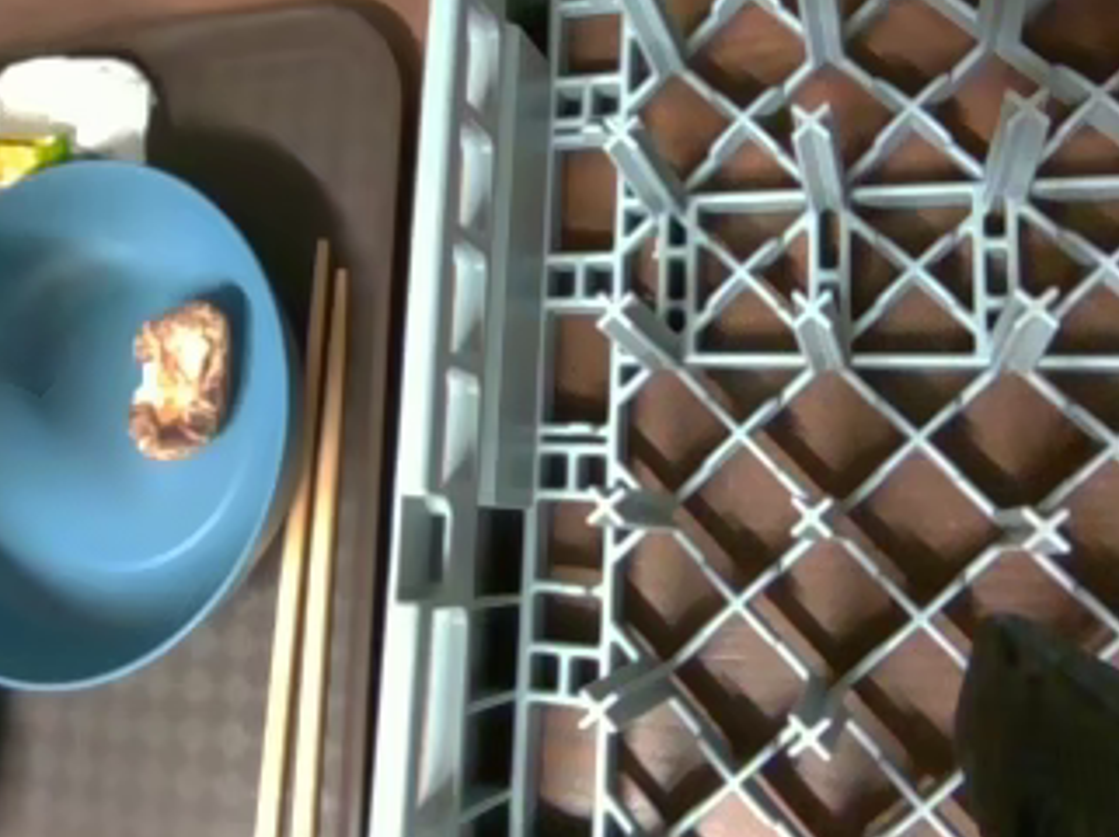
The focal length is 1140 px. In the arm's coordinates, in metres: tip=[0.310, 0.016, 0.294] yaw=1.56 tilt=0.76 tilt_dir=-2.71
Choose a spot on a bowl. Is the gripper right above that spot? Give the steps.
Bowl: at (67, 549)
Going straight down, the gripper lands at: (785, 618)
Error right in the picture ≈ -0.287 m
Error up in the picture ≈ 0.024 m
Picture right, in the arm's axes = (cos(yaw), sin(yaw)) = (cos(1.56), sin(1.56)) = (0.011, 1.000)
Picture up, in the arm's axes = (-sin(yaw), cos(yaw)) = (-1.000, 0.011)
Move = error right × picture right + error up × picture up = -0.287 × (0.011, 1.000) + 0.024 × (-1.000, 0.011) = (-0.027, -0.287) m
Target = tip + move = (0.310, 0.016) + (-0.027, -0.287) = (0.283, -0.271) m
Distance to move = √((-0.027)² + (-0.287)²) = 0.288 m
Lined up (within 0.02 m)? 0.288 ≥ 0.02, so no
